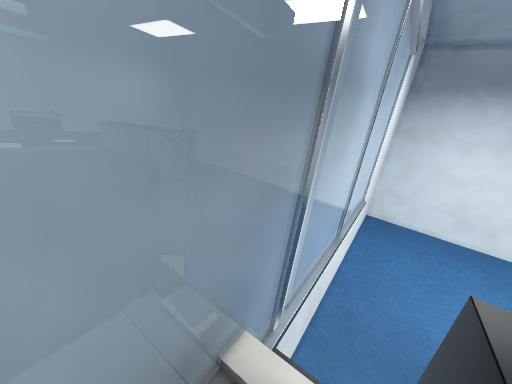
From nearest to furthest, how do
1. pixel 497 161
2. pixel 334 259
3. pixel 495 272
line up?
1. pixel 334 259
2. pixel 495 272
3. pixel 497 161

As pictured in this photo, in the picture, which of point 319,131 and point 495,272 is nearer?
point 319,131

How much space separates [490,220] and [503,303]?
1646 mm

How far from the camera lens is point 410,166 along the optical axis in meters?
4.07

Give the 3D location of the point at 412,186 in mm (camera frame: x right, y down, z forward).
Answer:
(2979, -105, 4112)

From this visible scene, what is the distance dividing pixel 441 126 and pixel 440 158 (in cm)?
54.6

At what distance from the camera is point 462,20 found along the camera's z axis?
2.71 meters

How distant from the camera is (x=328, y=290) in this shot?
2379mm

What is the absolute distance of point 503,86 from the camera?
3.23 meters

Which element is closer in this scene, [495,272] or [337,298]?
[337,298]

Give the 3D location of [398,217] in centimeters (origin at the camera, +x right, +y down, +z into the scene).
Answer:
(286.8, 51.3, 434.8)

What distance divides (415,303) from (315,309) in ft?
4.05

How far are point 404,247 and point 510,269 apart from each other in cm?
154.9

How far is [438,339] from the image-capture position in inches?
78.17

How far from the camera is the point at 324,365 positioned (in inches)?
64.29

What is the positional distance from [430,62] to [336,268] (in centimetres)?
379.8

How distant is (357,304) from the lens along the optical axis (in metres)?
2.25

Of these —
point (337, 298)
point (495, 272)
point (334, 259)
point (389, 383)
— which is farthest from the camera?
point (495, 272)

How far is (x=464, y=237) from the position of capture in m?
3.84

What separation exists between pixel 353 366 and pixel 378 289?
43.47 inches

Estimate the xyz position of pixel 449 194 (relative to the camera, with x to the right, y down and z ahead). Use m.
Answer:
(3.432, 0.044, 3.832)

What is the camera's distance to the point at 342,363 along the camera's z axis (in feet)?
5.46

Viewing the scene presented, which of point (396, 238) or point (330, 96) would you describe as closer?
point (330, 96)
